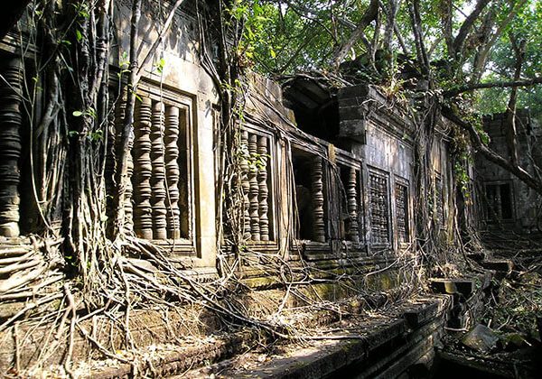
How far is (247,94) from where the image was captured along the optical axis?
16.1 feet

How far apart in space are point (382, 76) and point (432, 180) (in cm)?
252

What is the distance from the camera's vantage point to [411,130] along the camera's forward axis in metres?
9.11

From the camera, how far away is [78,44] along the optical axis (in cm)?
321

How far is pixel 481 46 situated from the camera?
36.9ft

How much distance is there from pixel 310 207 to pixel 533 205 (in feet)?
38.4

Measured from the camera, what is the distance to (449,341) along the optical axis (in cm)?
751

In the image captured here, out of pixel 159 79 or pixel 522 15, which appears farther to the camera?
pixel 522 15

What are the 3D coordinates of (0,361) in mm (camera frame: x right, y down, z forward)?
(-1366, 869, 2549)

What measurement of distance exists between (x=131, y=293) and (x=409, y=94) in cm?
718

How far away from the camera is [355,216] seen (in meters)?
6.89

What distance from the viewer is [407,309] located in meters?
6.30

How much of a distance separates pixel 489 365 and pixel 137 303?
4.62m

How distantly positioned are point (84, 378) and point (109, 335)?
0.45 meters

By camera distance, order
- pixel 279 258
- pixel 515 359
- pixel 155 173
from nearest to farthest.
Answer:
pixel 155 173 → pixel 279 258 → pixel 515 359

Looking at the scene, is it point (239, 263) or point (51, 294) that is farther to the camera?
point (239, 263)

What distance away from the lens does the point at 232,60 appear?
185 inches

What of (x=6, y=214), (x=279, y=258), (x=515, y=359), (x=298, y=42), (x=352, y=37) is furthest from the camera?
(x=298, y=42)

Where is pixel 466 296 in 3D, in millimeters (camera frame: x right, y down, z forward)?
(3291, 1801, 8492)

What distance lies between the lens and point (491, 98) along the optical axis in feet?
72.1

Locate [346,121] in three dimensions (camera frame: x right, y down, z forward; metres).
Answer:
(1.05, -0.95, 7.05)

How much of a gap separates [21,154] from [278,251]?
9.12 ft

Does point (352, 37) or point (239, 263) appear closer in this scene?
point (239, 263)
